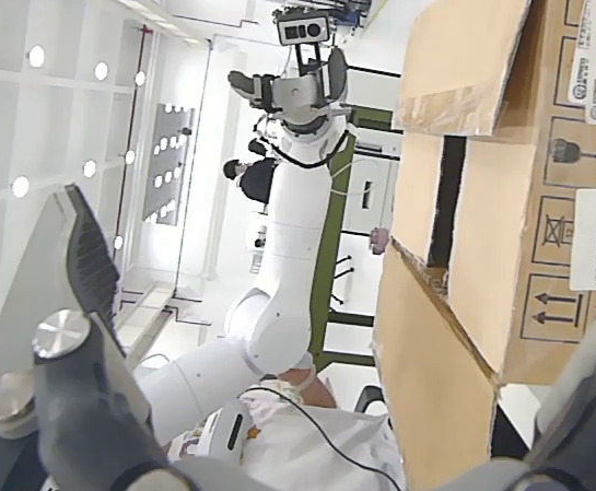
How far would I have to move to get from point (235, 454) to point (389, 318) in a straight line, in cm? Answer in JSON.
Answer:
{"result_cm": 60.8}
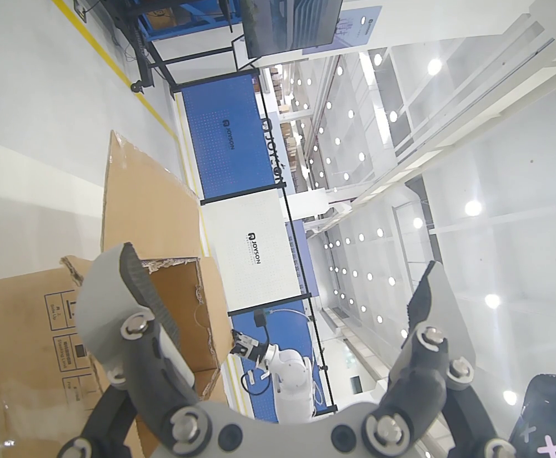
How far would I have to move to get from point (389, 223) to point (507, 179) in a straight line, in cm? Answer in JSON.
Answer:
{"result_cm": 253.4}
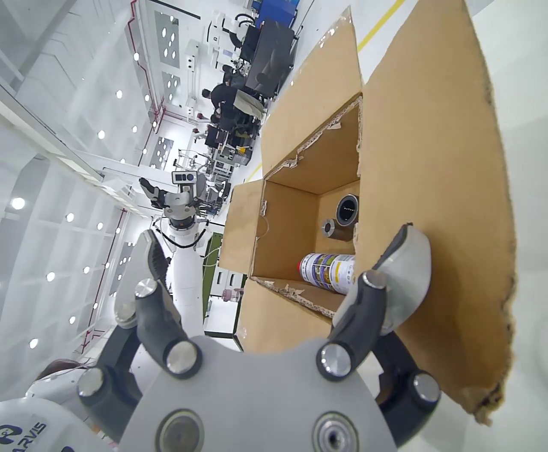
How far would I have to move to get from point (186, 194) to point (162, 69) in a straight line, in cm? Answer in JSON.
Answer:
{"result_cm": 796.6}
